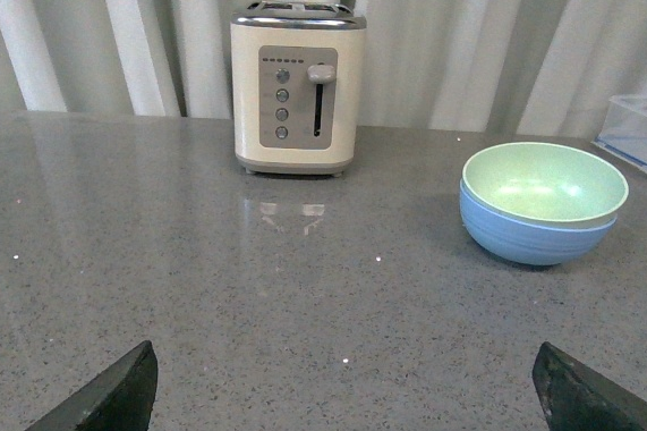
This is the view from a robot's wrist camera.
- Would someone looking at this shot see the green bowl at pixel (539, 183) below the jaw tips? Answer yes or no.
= no
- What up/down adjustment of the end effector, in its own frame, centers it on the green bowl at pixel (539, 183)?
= down 9.0 centimetres
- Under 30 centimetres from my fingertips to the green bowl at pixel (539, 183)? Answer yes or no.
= no
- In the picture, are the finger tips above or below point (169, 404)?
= above
